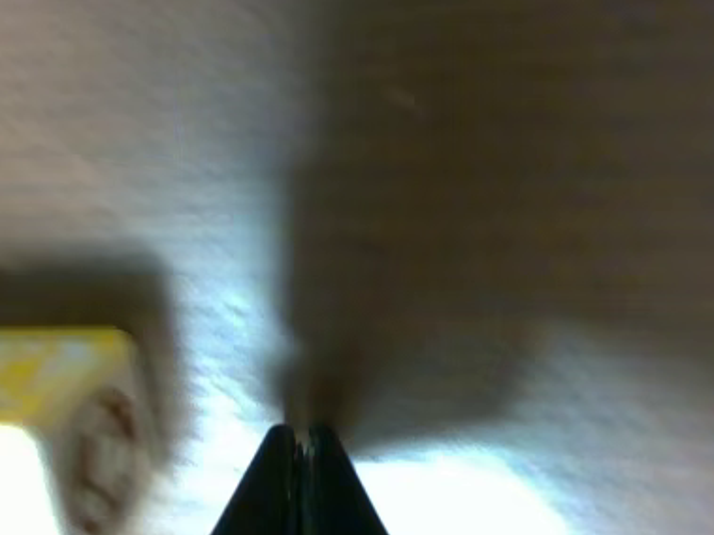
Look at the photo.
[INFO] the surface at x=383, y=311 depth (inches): 3.6
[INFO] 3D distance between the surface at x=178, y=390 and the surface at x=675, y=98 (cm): 8.4
